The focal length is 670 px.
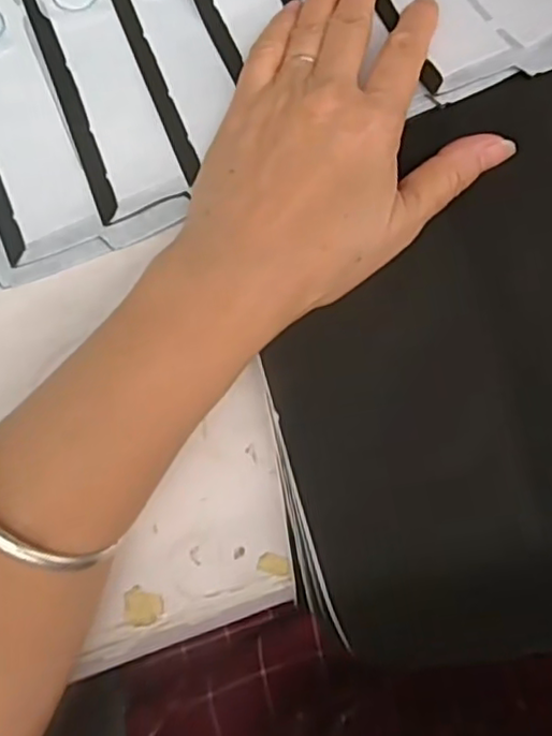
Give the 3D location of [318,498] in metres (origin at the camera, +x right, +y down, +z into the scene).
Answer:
(0.016, 0.045, 0.275)

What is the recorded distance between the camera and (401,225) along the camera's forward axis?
25.7 cm

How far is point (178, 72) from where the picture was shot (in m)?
0.28

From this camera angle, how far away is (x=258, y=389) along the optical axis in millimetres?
284

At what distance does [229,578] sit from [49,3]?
0.27 m

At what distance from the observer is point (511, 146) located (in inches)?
10.31

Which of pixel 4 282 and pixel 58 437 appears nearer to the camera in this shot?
pixel 58 437

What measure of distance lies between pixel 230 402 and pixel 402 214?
0.10m

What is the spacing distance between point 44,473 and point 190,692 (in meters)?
0.32

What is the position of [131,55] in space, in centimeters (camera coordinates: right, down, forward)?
(-6.8, -14.7, 28.7)

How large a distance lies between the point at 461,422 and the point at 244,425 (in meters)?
0.09

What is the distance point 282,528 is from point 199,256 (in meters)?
0.11

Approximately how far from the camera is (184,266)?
23.8 centimetres

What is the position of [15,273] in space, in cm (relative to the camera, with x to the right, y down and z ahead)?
(-11.2, -4.4, 28.5)

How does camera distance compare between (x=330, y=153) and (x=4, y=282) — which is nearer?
(x=330, y=153)

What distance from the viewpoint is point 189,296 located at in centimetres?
23.2

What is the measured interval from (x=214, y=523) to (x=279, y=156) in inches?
5.79

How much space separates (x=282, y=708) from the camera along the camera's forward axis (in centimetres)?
48.0

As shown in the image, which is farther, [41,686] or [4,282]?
[4,282]

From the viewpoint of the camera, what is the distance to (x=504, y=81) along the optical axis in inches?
10.60

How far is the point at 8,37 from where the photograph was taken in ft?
0.94
